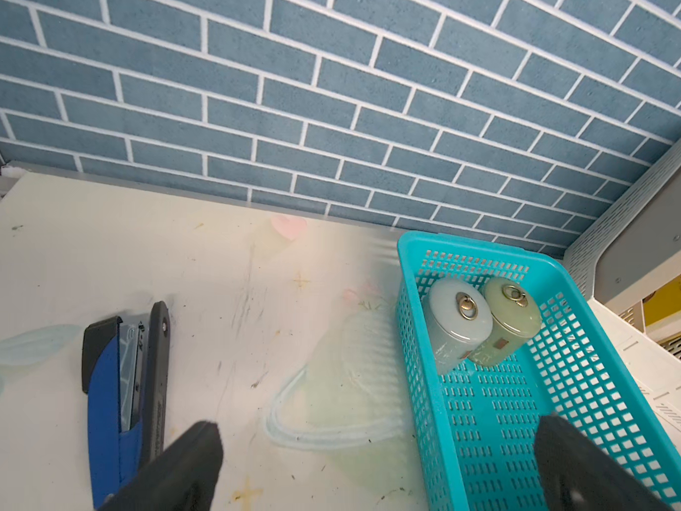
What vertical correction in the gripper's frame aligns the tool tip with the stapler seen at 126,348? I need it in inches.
Down: 5.2 in
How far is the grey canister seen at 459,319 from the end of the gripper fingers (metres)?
0.278 m
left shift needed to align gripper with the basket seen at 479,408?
No
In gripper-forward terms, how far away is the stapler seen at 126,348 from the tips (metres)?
0.162 m
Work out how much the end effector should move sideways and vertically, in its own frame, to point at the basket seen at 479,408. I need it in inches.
Right: 4.8 in and down: 10.6 in
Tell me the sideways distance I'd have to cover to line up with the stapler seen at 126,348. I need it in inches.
Left: 8.9 in
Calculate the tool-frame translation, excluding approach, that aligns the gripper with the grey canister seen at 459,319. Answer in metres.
Right: 0.087 m and down: 0.149 m
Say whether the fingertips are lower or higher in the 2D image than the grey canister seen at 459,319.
Lower
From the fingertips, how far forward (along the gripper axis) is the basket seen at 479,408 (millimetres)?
209 mm
